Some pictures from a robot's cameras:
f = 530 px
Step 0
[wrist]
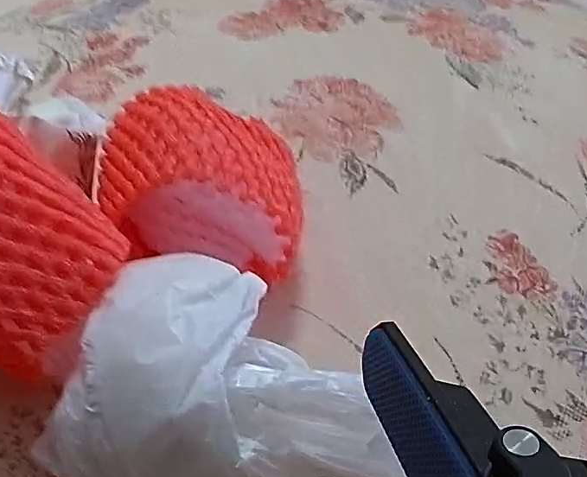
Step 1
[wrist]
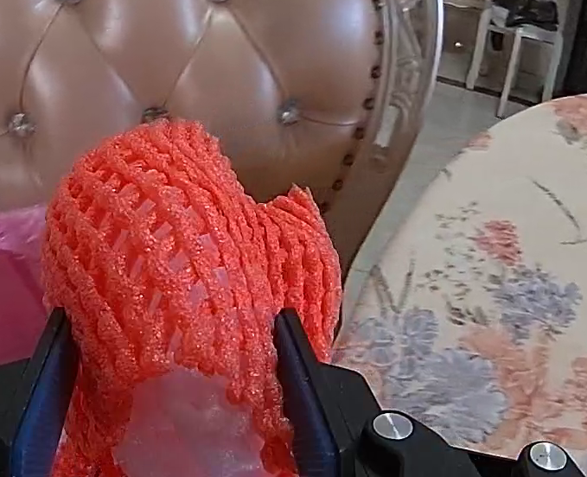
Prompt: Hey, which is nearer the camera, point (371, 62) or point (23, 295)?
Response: point (23, 295)

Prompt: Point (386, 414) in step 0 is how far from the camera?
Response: ~113 mm

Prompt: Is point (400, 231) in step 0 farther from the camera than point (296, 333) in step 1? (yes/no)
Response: yes

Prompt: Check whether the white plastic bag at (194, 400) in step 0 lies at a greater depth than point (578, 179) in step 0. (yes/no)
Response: no

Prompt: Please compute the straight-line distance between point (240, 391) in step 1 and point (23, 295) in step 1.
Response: ~282 mm

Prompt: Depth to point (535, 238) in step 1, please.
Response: ~384 mm

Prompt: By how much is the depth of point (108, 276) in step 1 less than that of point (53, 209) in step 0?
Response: 53 mm

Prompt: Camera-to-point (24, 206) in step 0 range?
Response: ~140 mm

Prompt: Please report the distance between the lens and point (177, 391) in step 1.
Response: ~86 mm

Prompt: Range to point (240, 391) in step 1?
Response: ~89 mm

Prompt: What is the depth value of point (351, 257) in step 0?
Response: ~253 mm

